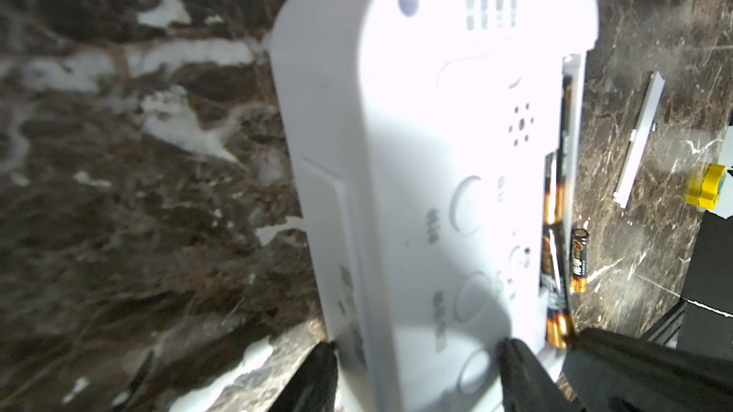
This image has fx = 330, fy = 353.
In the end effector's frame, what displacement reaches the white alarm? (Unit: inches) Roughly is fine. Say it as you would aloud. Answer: Right zero inches; up three inches; back zero inches.
